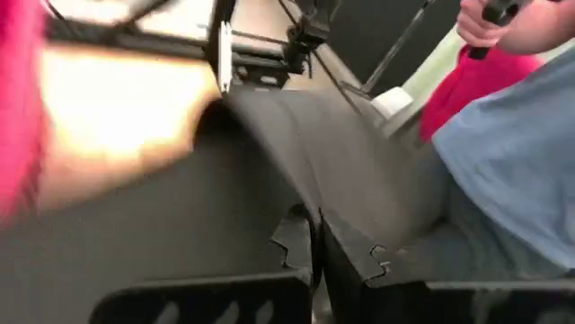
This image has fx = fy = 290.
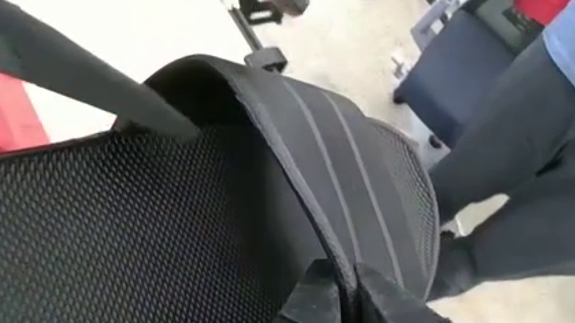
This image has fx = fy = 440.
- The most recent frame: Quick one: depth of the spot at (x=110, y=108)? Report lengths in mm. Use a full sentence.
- By my estimate, the spot at (x=110, y=108) is 103 millimetres from the camera.
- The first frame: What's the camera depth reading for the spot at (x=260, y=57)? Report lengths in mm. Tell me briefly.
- The depth of the spot at (x=260, y=57) is 816 millimetres.
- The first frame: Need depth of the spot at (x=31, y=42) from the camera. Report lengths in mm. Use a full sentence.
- Looking through the camera, the spot at (x=31, y=42) is about 288 millimetres away.
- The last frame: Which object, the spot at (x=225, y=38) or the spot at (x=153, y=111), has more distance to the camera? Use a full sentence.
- Of the pair the spot at (x=225, y=38) and the spot at (x=153, y=111), the one farther out is the spot at (x=225, y=38).
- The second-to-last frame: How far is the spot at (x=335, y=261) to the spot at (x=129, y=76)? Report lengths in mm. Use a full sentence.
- The direct distance between the spot at (x=335, y=261) and the spot at (x=129, y=76) works out to 675 millimetres.
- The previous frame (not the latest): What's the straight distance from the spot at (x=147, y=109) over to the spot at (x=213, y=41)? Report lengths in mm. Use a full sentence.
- The distance from the spot at (x=147, y=109) to the spot at (x=213, y=41) is 259 millimetres.
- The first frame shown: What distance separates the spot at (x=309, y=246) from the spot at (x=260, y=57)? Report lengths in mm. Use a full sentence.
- Between the spot at (x=309, y=246) and the spot at (x=260, y=57), the distance is 814 millimetres.
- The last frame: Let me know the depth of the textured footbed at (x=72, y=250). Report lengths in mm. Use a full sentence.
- The distance from the camera to the textured footbed at (x=72, y=250) comes out to 119 millimetres.
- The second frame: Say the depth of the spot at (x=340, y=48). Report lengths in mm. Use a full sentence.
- The estimated depth of the spot at (x=340, y=48) from the camera is 2034 millimetres.
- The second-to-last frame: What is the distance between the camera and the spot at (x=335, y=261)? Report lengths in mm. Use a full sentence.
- The z-distance from the camera to the spot at (x=335, y=261) is 77 millimetres.
